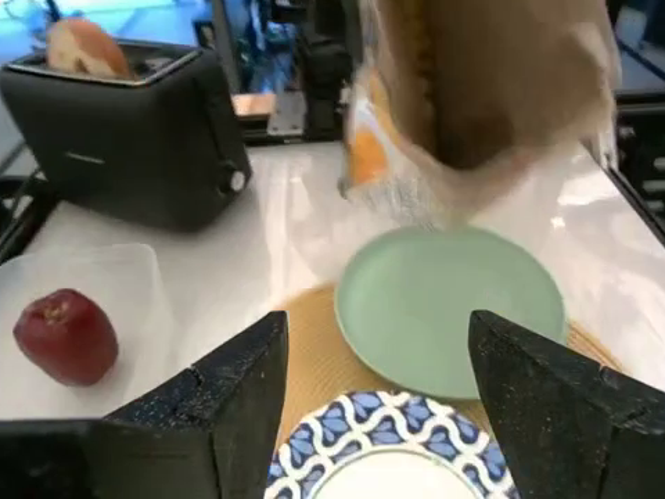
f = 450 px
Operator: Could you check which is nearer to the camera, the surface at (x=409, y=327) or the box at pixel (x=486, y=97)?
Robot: the box at pixel (x=486, y=97)
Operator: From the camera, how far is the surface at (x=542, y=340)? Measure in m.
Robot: 0.087 metres
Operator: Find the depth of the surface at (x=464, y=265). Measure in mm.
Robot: 449 millimetres
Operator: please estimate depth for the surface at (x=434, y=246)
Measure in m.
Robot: 0.462 metres
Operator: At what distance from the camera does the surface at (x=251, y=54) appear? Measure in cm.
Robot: 254.0 centimetres
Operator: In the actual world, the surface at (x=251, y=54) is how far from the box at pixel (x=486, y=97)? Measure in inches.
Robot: 106.4 inches
